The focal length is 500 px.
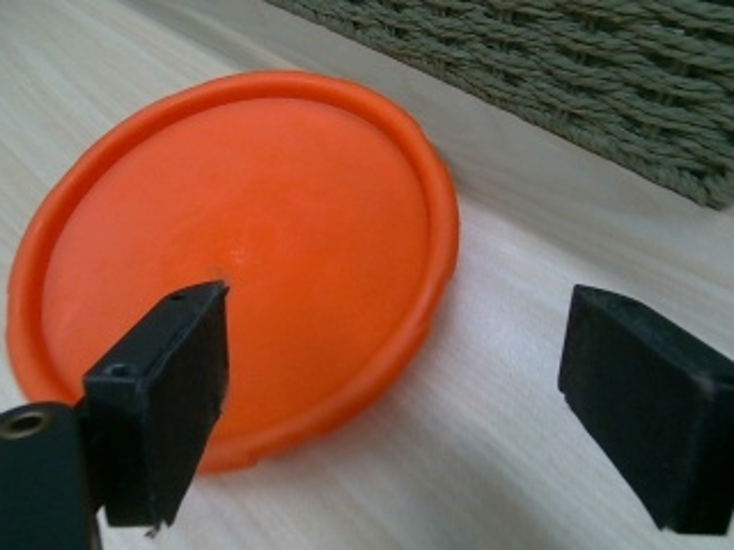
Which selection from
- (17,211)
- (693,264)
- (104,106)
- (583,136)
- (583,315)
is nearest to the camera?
(583,315)

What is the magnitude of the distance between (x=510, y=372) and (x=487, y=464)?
2.7 centimetres

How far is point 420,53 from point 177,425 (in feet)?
0.59

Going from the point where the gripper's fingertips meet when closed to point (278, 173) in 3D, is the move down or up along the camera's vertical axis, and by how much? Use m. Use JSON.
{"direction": "up", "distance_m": 0.045}

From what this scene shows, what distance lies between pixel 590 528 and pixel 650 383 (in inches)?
2.79

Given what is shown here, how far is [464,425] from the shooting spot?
14.2 centimetres

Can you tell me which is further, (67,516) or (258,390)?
(258,390)

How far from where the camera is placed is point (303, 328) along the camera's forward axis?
0.16m

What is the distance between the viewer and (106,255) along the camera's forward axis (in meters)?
0.17

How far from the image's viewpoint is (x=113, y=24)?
0.27 meters

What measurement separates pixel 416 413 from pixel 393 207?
0.219ft

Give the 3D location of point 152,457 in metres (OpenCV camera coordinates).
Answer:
(-0.028, 0.024, 0.064)

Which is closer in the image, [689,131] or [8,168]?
[689,131]

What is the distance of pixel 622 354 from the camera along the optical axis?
82mm

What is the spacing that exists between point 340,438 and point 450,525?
37 mm

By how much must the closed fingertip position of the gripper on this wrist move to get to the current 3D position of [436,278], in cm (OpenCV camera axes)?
(1.6, -0.6, 2.8)

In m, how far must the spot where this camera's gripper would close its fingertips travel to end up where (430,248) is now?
0.04

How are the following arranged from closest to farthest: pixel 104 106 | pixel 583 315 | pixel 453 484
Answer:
pixel 583 315 < pixel 453 484 < pixel 104 106

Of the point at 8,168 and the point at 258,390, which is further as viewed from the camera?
the point at 8,168

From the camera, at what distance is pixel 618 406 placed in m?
0.08

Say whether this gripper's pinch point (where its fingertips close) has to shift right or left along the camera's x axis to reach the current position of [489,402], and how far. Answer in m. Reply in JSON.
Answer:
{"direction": "right", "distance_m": 0.031}

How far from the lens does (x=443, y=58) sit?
0.643 ft

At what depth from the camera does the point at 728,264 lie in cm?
15.4

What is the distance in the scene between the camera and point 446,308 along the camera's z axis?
0.16 m

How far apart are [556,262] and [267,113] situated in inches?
4.73

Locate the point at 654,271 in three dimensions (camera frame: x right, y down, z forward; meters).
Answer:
(0.088, -0.001, 0.156)

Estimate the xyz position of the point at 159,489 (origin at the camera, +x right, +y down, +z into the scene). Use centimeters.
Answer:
(-2.8, 2.9, 6.6)
